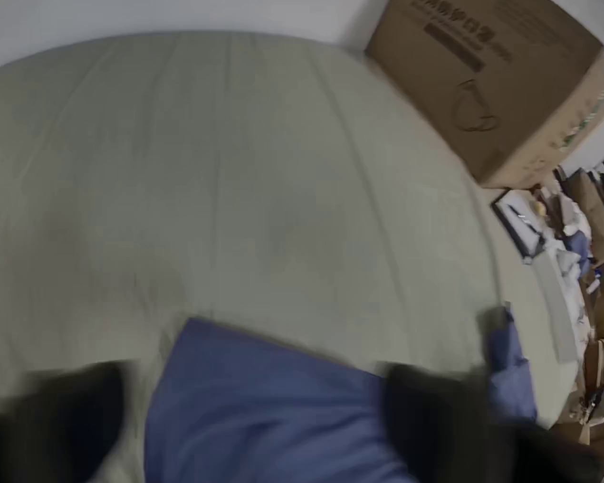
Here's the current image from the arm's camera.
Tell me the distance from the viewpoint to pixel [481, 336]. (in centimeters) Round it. 34 centimeters
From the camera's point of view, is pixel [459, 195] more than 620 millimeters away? no
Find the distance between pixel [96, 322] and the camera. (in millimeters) 183 millimeters
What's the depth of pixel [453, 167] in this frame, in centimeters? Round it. 54 centimeters
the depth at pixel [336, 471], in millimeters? 194 millimeters
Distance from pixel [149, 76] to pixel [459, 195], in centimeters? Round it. 63 centimeters
